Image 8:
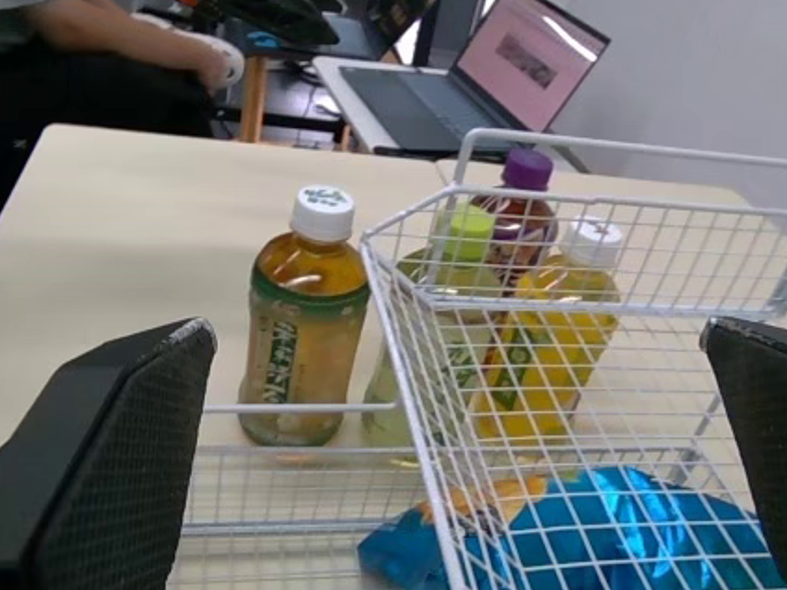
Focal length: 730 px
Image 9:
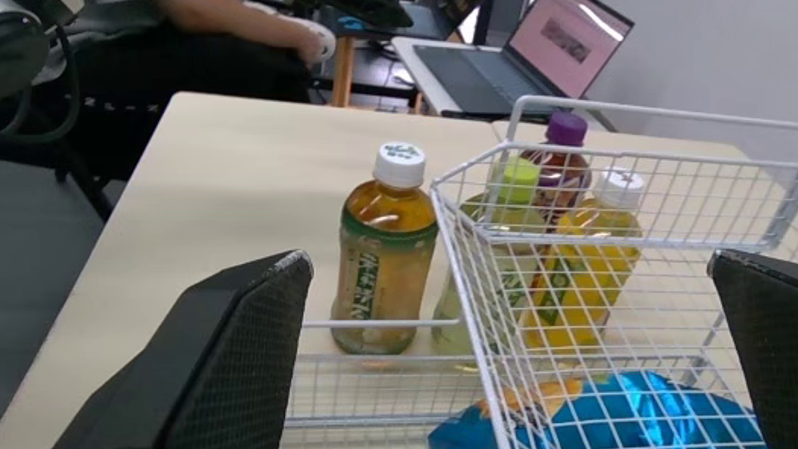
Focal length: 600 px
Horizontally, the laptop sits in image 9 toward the right.
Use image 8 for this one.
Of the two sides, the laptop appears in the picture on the right.
